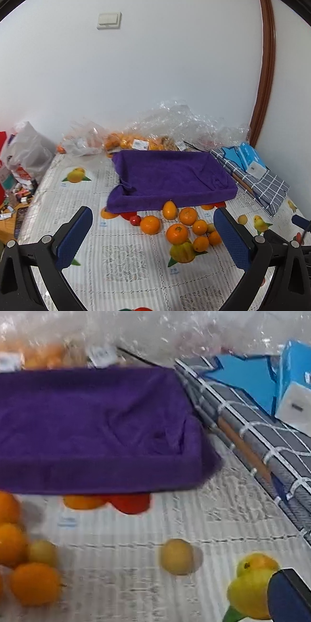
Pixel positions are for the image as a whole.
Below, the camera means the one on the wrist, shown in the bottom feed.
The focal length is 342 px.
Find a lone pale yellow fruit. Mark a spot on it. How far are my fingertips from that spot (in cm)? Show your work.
Where the fingertips would meet: at (128, 567), depth ≈ 12.9 cm
Lone pale yellow fruit: at (176, 556), depth ≈ 25.2 cm
Ahead = object depth − fingertip depth = 25.2 − 12.9 = 12.3 cm
Right of the fingertips ≈ 3.8 cm
Down from the fingertips ≈ 2.7 cm
Straight-line distance = √(ahead² + right² + down²) = √(12.3² + 3.8² + 2.7²) = 13.2 cm
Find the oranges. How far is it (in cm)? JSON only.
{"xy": [2, 538], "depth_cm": 24.6}
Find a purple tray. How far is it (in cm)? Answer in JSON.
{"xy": [41, 478], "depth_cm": 31.1}
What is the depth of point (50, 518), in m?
0.30
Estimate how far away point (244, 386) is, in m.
0.42
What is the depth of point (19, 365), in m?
0.51
